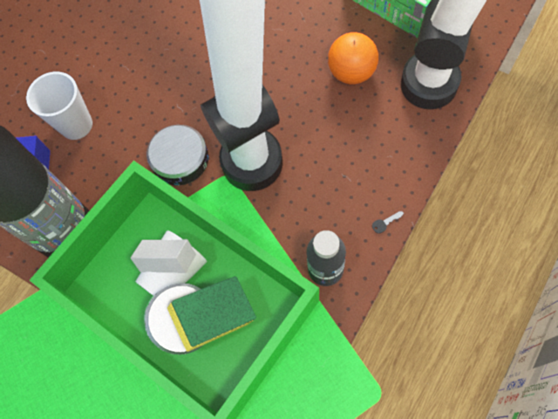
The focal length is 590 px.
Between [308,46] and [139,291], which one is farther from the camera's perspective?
[308,46]

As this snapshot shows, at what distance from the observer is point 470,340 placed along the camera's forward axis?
1.550 metres

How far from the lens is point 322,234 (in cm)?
69.5

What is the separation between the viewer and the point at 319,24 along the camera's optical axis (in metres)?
0.941

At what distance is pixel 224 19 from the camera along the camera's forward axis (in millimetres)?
454

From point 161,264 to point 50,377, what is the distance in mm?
218

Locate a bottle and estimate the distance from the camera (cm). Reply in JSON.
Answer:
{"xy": [326, 258], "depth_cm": 70.0}

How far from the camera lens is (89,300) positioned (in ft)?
2.614

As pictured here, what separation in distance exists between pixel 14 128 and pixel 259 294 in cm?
46.6

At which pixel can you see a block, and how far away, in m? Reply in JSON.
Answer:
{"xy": [164, 256], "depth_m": 0.715}

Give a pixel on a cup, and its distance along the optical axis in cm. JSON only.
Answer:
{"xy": [57, 98], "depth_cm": 87.3}

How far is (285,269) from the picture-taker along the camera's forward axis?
2.362 feet

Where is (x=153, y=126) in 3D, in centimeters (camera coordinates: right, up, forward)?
(-19.1, 12.6, 89.4)

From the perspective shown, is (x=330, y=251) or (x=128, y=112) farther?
(x=128, y=112)

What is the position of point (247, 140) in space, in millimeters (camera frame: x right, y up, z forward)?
(-39, 84, 718)

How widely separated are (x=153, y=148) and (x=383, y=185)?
0.329m

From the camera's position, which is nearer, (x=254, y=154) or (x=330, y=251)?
(x=330, y=251)

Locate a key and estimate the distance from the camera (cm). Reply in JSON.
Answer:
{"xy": [384, 223], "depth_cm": 81.1}

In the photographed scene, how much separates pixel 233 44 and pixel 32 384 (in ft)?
1.752

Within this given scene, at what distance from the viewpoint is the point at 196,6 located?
3.185ft

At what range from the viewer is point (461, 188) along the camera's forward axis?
170.4 cm
